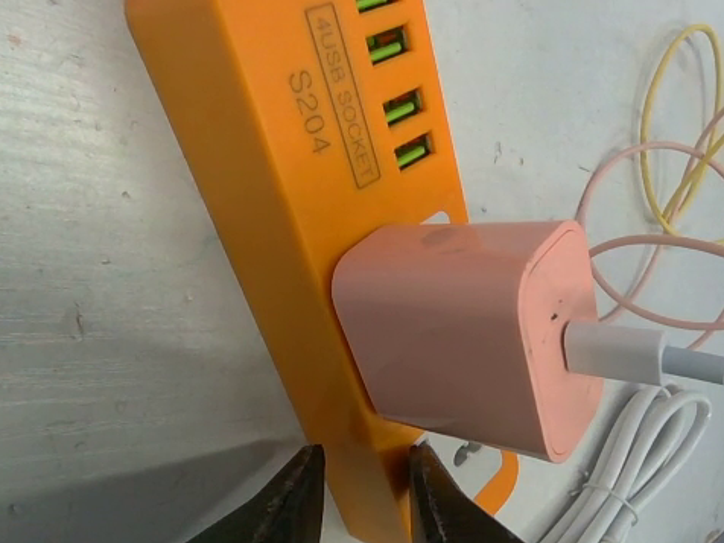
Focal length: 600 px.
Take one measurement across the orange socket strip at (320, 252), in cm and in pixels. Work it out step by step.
Actual size ≈ 5.6 cm
Opposite edges: (242, 286), (461, 192)
Apparent size = sqrt((461 - 242)^2 + (286 - 192)^2) = 238 px
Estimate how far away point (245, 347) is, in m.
0.143
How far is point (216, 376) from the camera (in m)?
0.139
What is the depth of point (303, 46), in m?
0.104
